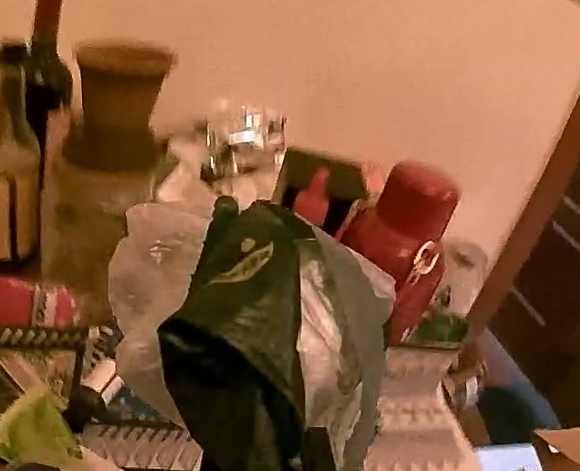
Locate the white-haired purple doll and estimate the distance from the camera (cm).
not in the image

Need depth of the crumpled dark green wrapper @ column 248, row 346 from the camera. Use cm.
9.9 cm

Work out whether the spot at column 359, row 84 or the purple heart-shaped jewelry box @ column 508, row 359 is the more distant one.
not visible

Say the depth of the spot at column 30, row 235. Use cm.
46.3 cm

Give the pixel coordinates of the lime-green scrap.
column 30, row 434

